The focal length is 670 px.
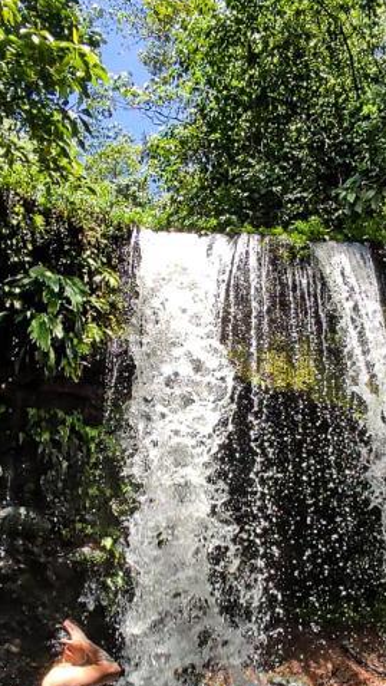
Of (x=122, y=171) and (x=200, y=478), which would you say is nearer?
(x=200, y=478)

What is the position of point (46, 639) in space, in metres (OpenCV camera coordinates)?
(-1.65, 3.32, 7.06)

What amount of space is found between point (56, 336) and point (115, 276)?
144 cm

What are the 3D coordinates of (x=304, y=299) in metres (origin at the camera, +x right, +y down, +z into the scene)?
(1.47, -0.54, 9.08)

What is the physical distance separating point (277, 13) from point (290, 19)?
290 millimetres

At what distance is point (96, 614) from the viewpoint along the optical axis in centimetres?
724

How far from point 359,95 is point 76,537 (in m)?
11.1

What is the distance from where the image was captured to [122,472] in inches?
304

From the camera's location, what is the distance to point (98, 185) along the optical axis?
39.6 ft

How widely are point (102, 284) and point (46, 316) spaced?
1.23m

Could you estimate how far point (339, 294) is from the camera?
9.13 m

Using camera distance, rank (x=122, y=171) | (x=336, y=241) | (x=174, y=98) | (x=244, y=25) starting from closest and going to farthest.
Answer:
1. (x=336, y=241)
2. (x=244, y=25)
3. (x=174, y=98)
4. (x=122, y=171)

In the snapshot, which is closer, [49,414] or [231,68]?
[49,414]

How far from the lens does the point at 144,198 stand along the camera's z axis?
20.6 metres

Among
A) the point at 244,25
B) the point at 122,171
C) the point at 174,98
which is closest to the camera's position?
the point at 244,25

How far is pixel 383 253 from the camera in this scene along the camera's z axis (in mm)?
9533

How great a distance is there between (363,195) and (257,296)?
372cm

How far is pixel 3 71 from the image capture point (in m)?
9.00

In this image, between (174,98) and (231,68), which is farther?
(174,98)

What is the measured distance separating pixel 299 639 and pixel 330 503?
1.82 metres

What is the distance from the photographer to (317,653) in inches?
318

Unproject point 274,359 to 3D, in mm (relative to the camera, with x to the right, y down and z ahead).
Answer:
(1034, 237, 8587)

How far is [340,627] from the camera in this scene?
8.37 meters
